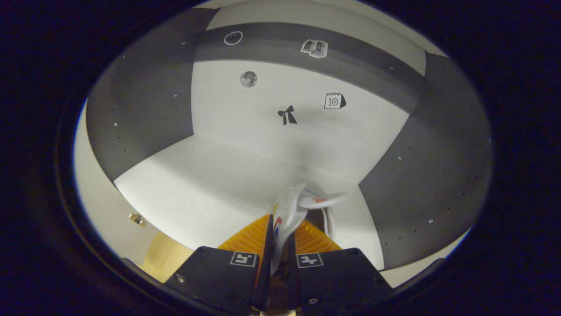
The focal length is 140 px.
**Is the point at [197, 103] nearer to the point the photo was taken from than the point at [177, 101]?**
No.

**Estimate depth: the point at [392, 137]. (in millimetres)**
272 millimetres.

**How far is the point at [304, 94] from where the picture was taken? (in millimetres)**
254 millimetres.

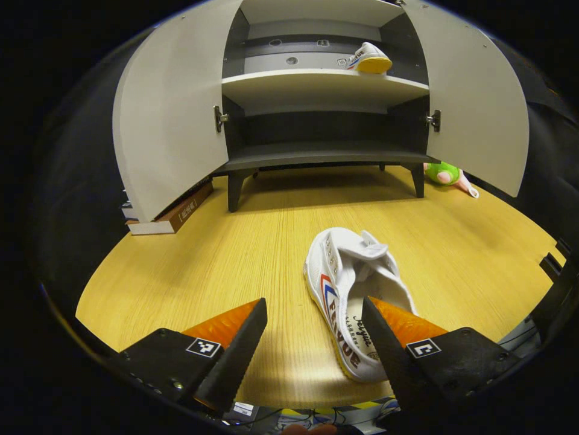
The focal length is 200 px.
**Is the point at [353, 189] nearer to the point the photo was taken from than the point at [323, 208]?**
No.

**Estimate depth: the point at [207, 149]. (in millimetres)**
247 millimetres.

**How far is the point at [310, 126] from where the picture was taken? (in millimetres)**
480 millimetres.

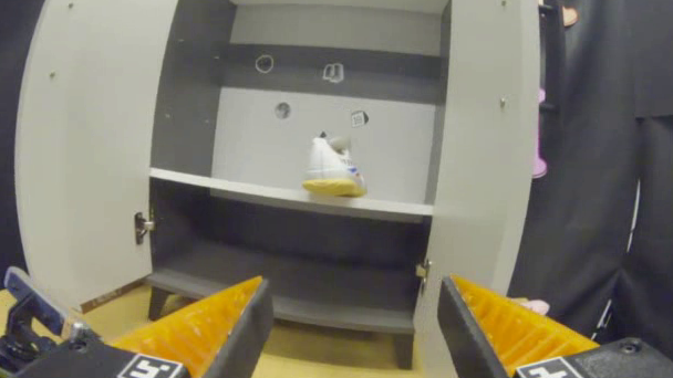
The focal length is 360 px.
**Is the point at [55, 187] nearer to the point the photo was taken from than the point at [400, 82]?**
Yes.

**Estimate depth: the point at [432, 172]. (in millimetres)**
768 millimetres.

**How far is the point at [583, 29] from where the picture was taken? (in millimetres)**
854 millimetres.

